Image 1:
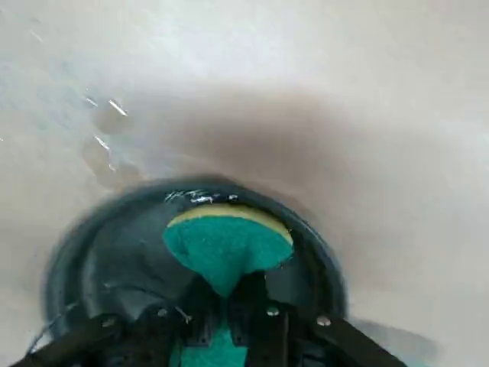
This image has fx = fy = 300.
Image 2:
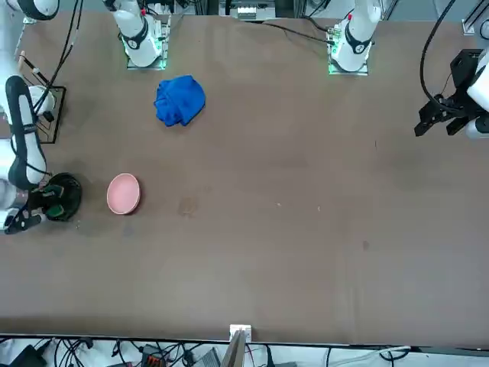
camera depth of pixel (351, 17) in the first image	13.7 cm
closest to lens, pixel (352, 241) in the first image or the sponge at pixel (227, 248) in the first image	the sponge at pixel (227, 248) in the first image
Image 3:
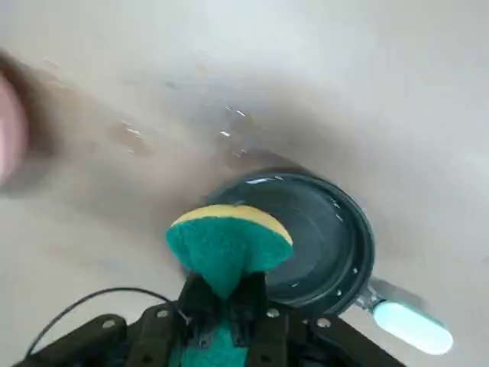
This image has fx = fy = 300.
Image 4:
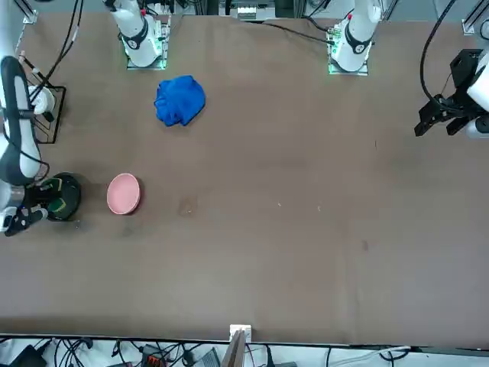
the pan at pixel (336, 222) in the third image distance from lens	26.1 cm
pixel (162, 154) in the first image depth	15.9 cm
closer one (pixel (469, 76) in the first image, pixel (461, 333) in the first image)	pixel (469, 76) in the first image
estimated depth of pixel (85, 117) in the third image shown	24.7 cm
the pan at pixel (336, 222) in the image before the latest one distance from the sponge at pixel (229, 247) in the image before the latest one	15.9 cm
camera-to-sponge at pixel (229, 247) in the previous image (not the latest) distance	12.9 cm
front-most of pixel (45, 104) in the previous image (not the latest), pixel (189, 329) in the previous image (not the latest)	pixel (189, 329) in the previous image (not the latest)
